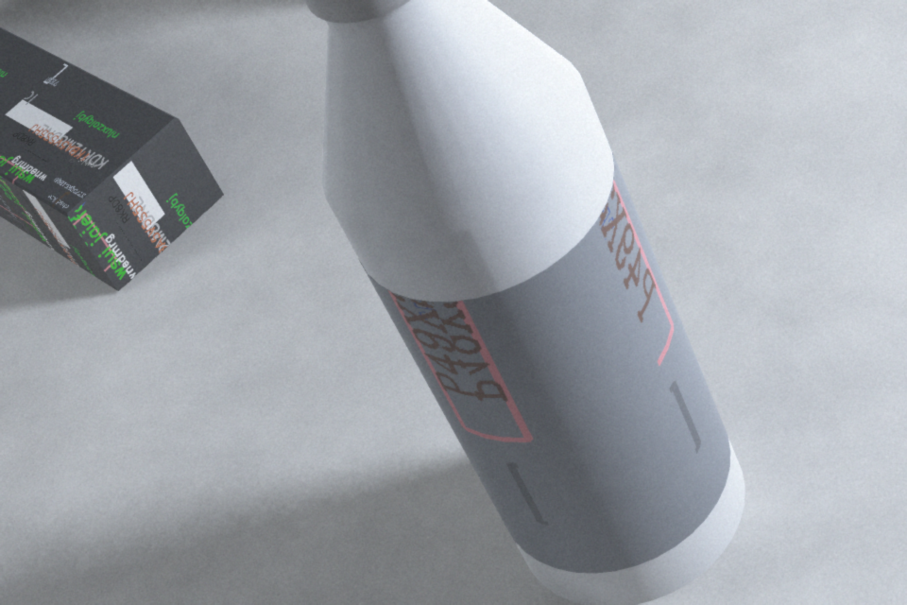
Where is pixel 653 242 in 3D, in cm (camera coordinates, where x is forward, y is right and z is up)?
(59.6, 5.8, 1.7)

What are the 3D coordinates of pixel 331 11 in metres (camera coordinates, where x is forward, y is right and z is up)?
(0.402, -0.024, 0.057)

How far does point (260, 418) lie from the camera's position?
604 mm

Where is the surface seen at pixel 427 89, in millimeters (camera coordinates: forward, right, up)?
(410, -5, 42)

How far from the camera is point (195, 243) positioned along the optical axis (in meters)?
0.67

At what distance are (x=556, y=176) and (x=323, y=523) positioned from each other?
17.7 centimetres

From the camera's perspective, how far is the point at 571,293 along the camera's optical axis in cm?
44.0

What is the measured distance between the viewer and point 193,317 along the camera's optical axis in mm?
645

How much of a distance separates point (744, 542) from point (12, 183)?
0.920 ft

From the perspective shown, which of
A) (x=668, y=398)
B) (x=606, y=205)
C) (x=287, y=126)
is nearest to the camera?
(x=606, y=205)

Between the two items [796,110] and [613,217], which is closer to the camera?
[613,217]

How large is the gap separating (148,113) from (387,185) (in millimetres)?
259

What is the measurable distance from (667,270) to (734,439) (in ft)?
0.22

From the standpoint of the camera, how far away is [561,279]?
0.44 metres

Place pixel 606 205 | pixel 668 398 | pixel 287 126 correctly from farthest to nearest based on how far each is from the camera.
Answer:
pixel 287 126, pixel 668 398, pixel 606 205

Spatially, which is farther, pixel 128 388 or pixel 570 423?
pixel 128 388

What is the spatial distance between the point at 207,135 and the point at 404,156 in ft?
0.99

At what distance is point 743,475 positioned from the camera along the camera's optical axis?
1.729ft

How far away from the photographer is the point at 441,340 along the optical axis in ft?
1.47

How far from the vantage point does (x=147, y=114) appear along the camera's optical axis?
2.175 feet

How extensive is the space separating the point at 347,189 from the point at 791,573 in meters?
0.15

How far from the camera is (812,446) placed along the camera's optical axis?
526mm

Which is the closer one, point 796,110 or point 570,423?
point 570,423
